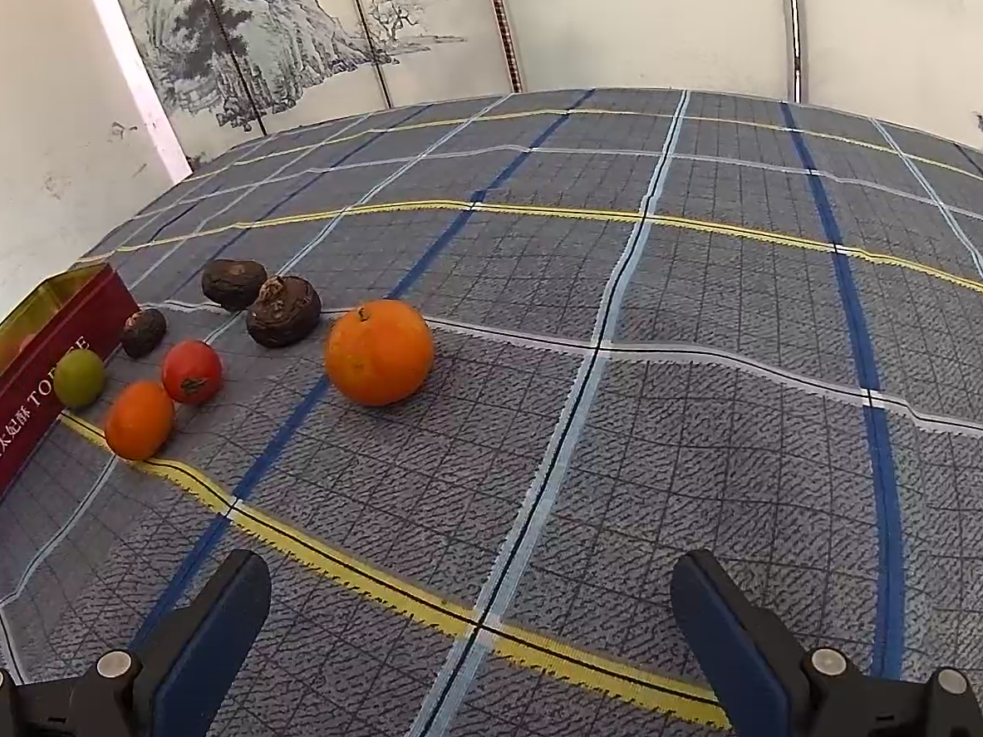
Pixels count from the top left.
**Question:** Swinging the camera to the right, is the red fruit near column 189, row 373 lost from view earlier or later than the middle of the current shot?
**Answer:** Earlier.

**Question:** From the camera's view, which side of the orange fruit near column 379, row 346 should I push, left or right, to slide it away from the red fruit near column 189, row 373?
**Answer:** Left.

**Question:** A speaker who always confuses left and right asks for 'the left one' of the green fruit near column 79, row 376 and the orange fruit near column 379, row 346 in this picture. Which do they actually want, the orange fruit near column 379, row 346 or the green fruit near column 79, row 376?
**Answer:** The orange fruit.

